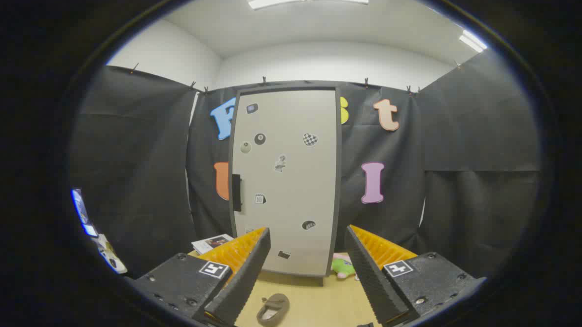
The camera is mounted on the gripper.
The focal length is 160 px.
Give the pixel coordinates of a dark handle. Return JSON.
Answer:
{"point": [236, 192]}
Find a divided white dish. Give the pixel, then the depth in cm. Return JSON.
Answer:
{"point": null, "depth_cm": null}
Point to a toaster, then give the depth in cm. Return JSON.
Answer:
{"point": null, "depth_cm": null}
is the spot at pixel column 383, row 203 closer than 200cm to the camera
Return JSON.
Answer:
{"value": true}
